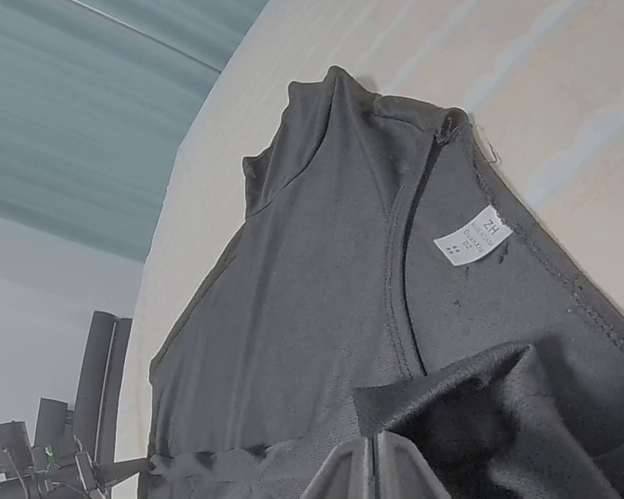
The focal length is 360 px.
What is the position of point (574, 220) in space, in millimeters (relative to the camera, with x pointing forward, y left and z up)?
(114, -99, 12)

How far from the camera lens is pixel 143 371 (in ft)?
2.35

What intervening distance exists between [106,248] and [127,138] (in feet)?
3.34

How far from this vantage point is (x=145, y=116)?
1806mm

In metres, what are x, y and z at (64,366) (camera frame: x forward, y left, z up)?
(1.999, 1.576, -0.719)

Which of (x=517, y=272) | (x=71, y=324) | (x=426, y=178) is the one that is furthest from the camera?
(x=71, y=324)

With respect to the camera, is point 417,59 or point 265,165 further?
point 265,165

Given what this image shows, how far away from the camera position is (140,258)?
2676 millimetres

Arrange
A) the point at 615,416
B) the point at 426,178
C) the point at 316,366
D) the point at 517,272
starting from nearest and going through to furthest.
1. the point at 615,416
2. the point at 517,272
3. the point at 426,178
4. the point at 316,366

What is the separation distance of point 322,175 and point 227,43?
5.218 ft

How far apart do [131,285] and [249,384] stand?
257.8 centimetres

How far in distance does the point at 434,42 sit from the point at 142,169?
85.81 inches

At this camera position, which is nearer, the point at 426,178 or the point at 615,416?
the point at 615,416

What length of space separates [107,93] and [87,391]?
1.69 meters

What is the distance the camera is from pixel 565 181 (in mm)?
121

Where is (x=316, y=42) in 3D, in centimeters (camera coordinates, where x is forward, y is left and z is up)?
(45.0, 0.0, 28.0)

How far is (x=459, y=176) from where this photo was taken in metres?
0.17

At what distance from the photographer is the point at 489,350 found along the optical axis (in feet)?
0.36

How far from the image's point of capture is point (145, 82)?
5.440 feet

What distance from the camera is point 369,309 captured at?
0.19 meters

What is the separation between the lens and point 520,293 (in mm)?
123

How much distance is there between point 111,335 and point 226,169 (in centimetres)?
209.8

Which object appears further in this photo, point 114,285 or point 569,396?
point 114,285
